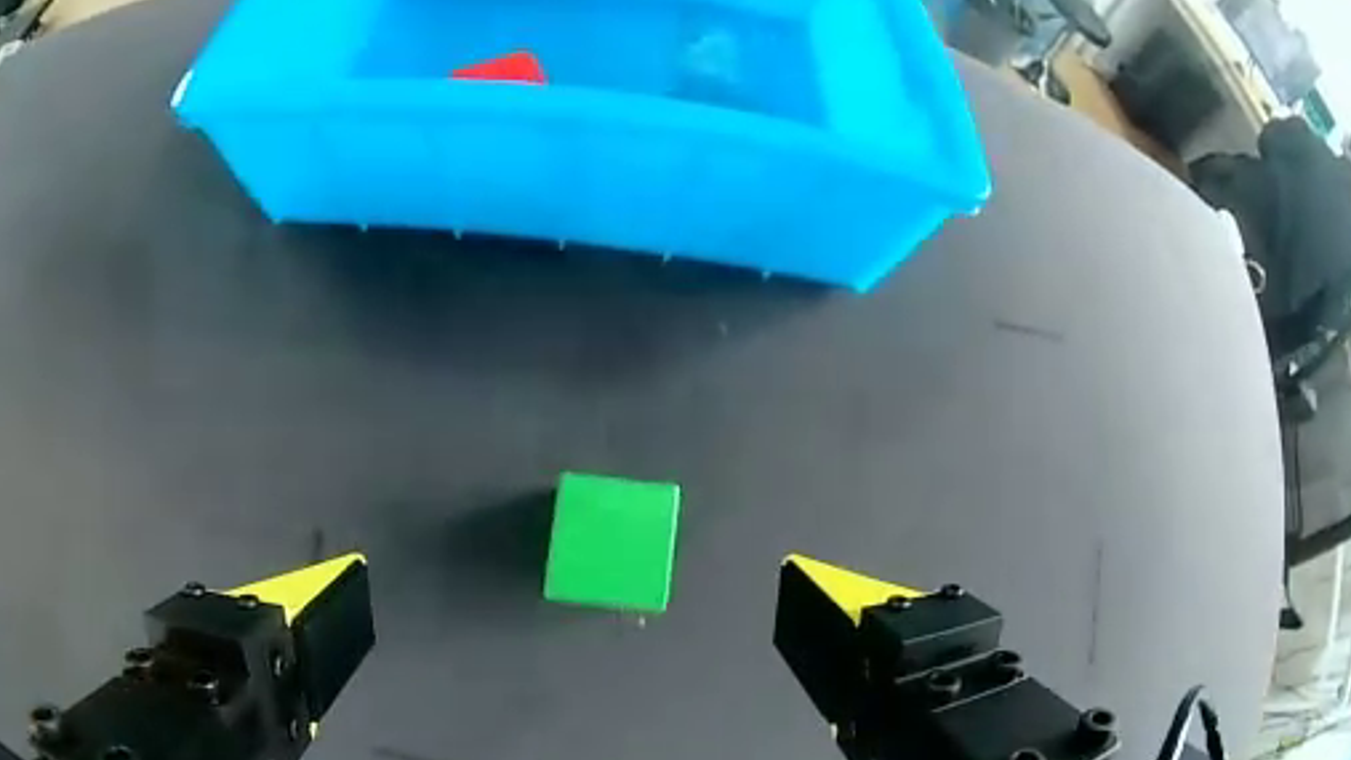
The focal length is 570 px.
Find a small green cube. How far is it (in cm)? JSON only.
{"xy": [614, 524], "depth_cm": 12.9}
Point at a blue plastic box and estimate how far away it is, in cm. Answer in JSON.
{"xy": [656, 9], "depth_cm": 22.1}
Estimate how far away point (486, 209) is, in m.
0.163
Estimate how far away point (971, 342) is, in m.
0.182
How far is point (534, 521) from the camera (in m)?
0.156
